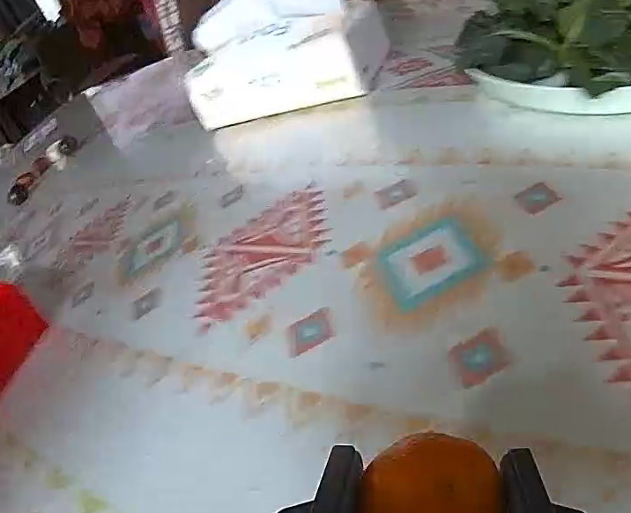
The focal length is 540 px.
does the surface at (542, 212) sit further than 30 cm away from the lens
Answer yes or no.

no

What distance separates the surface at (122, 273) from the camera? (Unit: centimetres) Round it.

32 cm

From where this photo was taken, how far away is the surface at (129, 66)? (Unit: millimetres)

3316 mm

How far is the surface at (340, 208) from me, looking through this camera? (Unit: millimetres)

275 mm

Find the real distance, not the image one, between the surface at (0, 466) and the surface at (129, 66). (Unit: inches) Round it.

139 in

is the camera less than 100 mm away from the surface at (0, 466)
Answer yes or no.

no

